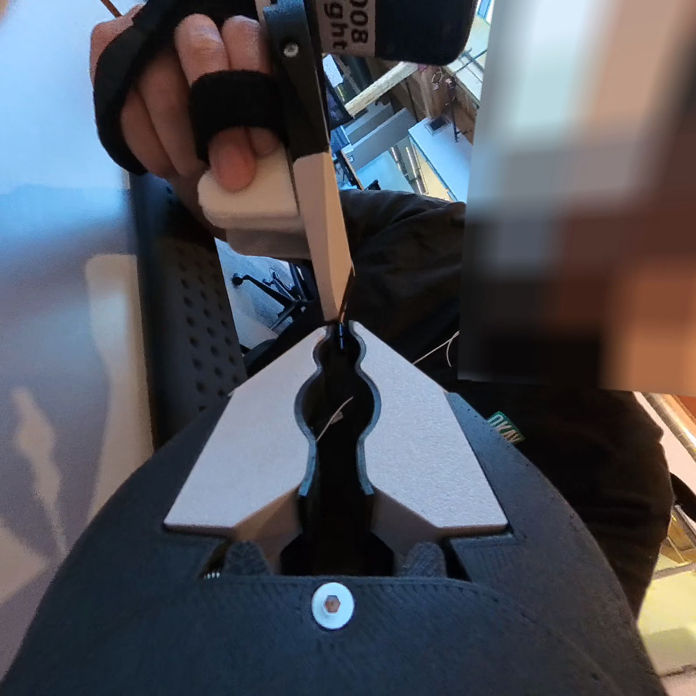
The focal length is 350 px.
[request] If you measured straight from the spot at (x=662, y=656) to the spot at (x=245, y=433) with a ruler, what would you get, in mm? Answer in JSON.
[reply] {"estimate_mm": 6128}
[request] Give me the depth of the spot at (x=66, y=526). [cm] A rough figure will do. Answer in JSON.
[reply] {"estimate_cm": 16}
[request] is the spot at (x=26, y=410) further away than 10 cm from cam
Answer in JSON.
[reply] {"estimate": true}
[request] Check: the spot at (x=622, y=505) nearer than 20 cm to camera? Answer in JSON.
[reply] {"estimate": false}
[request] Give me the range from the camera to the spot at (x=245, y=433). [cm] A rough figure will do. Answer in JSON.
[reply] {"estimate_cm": 8}
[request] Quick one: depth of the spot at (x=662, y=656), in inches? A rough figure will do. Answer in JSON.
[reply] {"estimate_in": 150}
